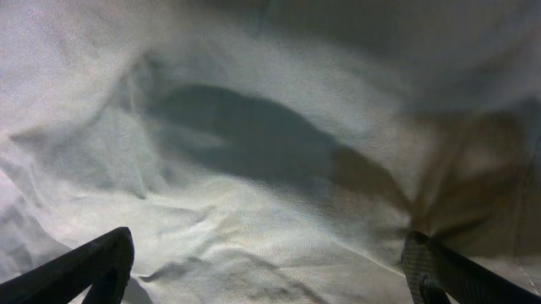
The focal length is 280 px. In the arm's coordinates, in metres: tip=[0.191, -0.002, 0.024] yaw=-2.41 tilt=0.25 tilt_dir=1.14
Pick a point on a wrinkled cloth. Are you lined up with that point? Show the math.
Wrinkled cloth: pixel (275, 131)
Where the gripper would land: (284, 194)
Offset right in the picture ≈ -0.006 m
Offset up in the picture ≈ 0.027 m
Picture right, in the arm's axes = (cos(yaw), sin(yaw)) = (cos(-2.41), sin(-2.41)) = (-0.744, -0.668)
Picture up, in the arm's axes = (-sin(yaw), cos(yaw)) = (0.668, -0.744)
Move = offset right × picture right + offset up × picture up = -0.006 × (-0.744, -0.668) + 0.027 × (0.668, -0.744) = (0.022, -0.016) m
New position = tip + move = (0.191, -0.002) + (0.022, -0.016) = (0.213, -0.018) m
Distance to move = √(0.022² + (-0.016)²) = 0.027 m
Lined up (within 0.02 m)? 0.027 ≥ 0.02, so no
